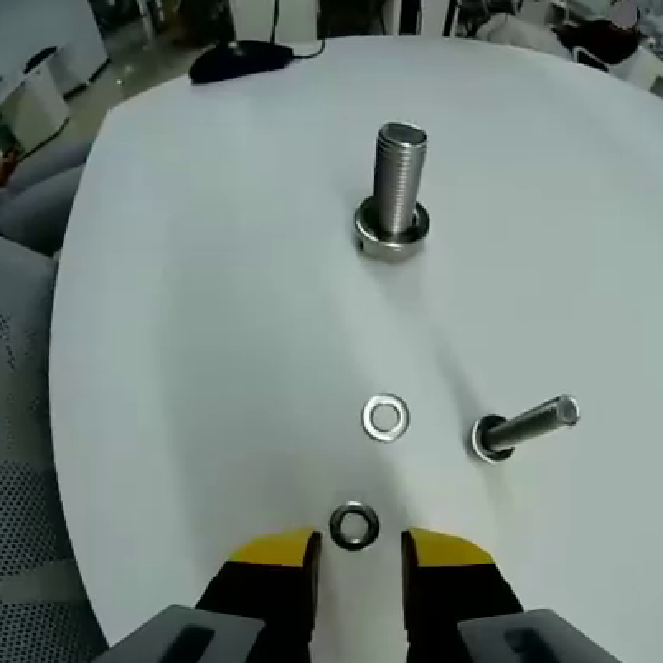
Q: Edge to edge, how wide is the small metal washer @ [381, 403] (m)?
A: My estimate is 0.018 meters.
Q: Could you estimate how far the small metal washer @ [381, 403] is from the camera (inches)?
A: 5.5 inches.
